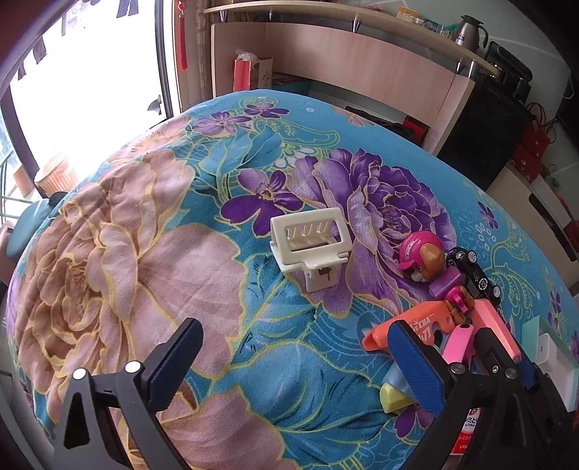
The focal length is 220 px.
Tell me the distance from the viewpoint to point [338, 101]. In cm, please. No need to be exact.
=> roughly 126cm
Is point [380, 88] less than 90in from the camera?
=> yes
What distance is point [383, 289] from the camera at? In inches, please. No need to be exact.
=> roughly 6in
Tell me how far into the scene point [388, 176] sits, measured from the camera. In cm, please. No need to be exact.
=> roughly 23cm
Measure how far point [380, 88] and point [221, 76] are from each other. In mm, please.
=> roughly 910mm
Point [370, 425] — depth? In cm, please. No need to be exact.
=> roughly 10cm
